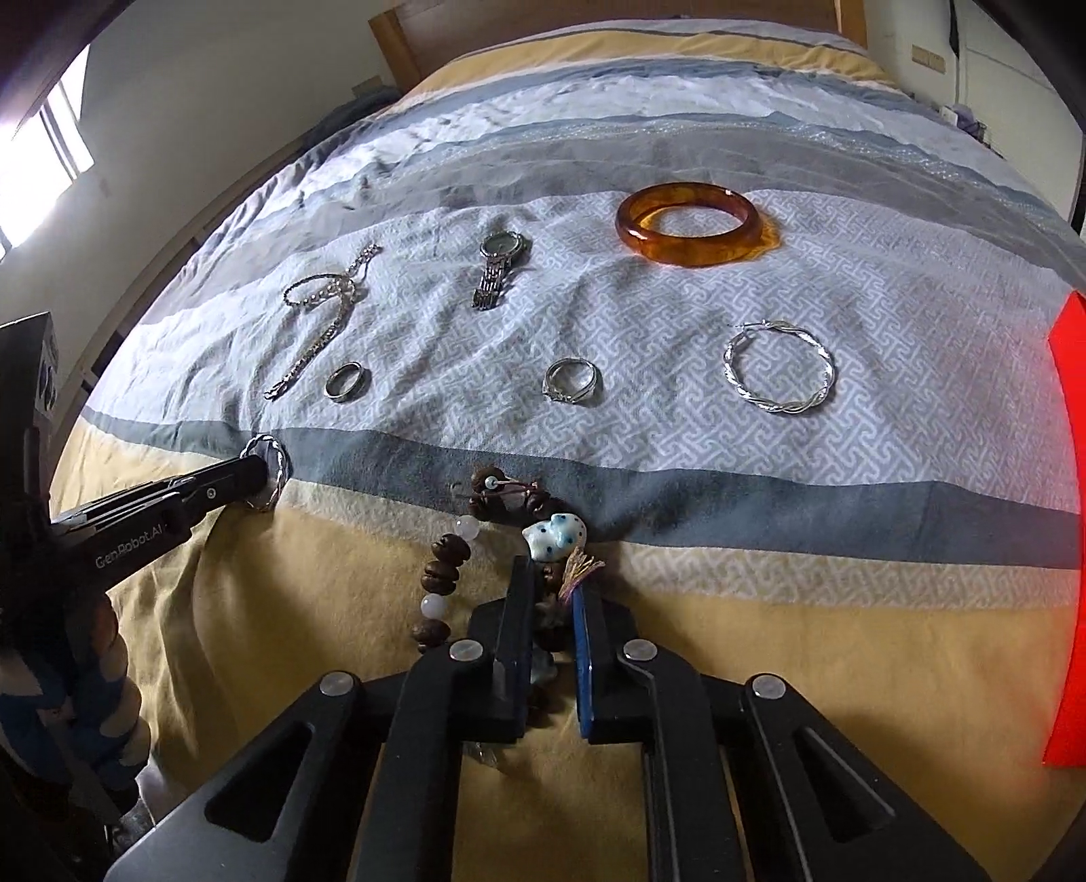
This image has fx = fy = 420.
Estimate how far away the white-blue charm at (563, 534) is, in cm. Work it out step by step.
Real span ≈ 1.7 cm
Edge pixels: (529, 552), (585, 524)
Span in pixels = √((585 - 529)² + (552 - 524)²) = 63 px
Depth = focal length × real span / span in pixels = 420 × 1.7 / 63 = 11.3 cm
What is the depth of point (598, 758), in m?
0.09
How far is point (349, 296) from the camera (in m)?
0.22
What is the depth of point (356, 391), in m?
0.17
